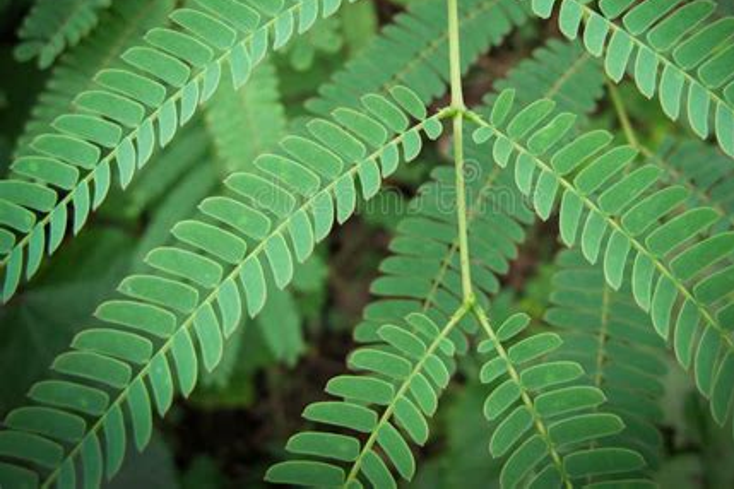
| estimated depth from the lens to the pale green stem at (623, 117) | 29.9 cm. |
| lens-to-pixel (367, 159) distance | 22.1 cm. |
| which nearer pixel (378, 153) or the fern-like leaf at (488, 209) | Pixel (378, 153). |
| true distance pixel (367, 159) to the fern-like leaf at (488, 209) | 6.0 cm. |
